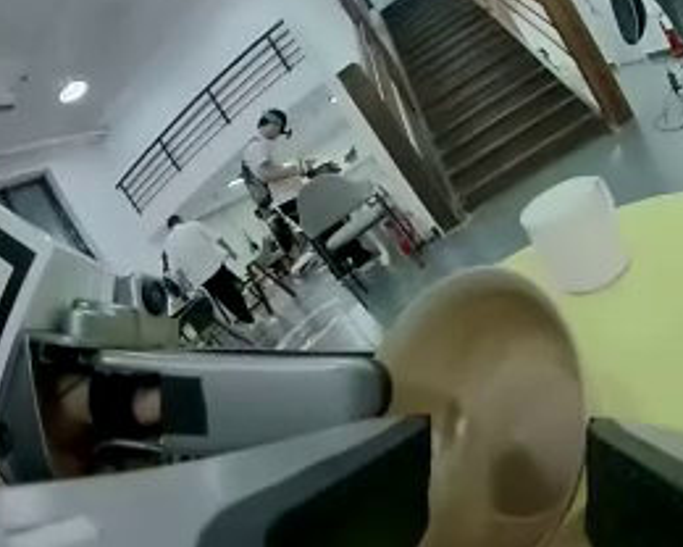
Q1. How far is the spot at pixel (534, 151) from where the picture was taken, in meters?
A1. 2.276

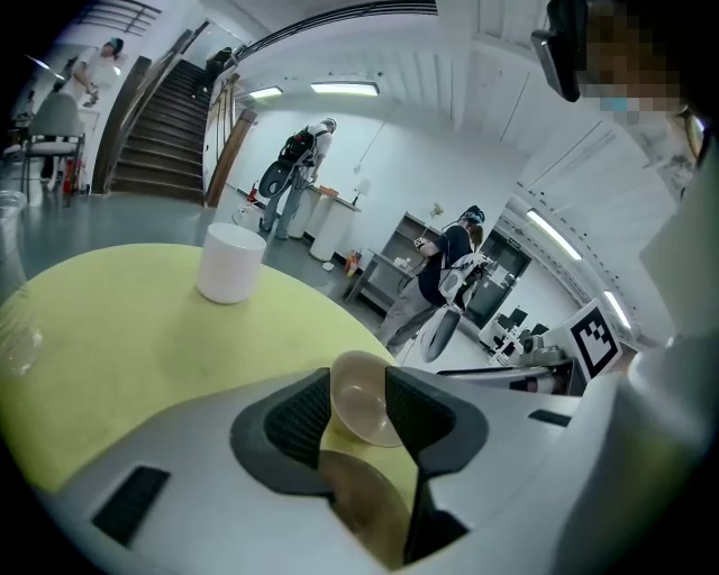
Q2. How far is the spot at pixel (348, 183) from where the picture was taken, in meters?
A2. 2.118

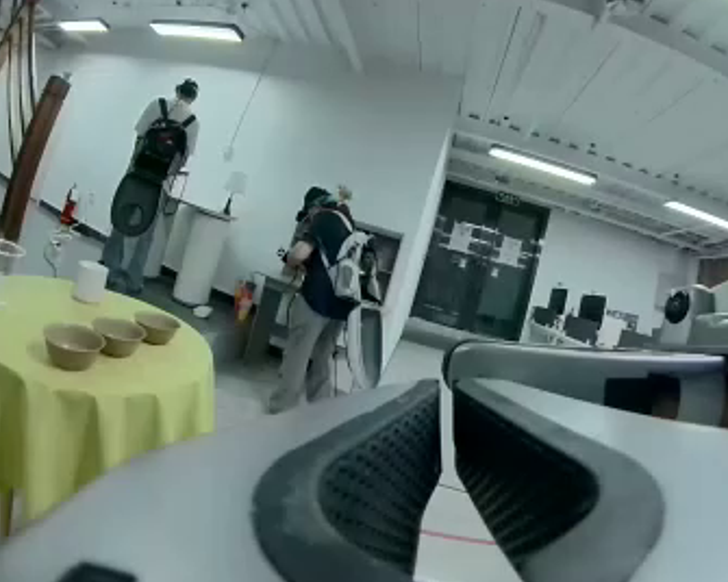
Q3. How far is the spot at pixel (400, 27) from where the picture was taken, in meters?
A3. 1.982

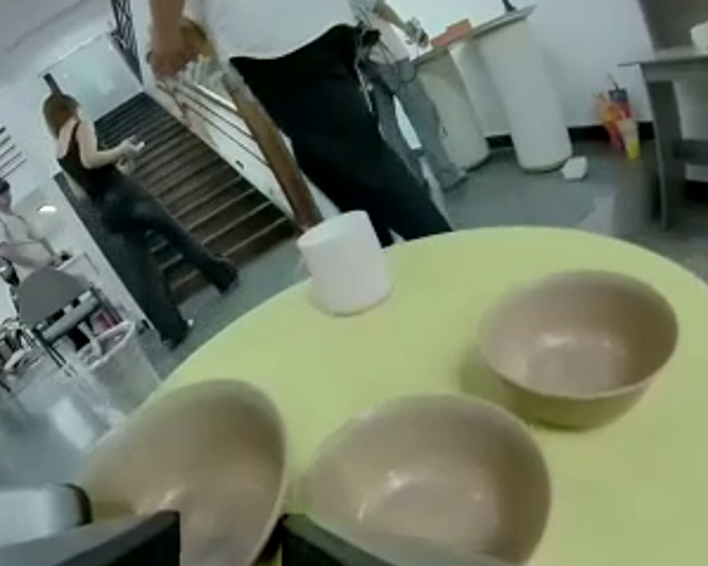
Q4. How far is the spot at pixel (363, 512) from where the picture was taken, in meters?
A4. 0.174

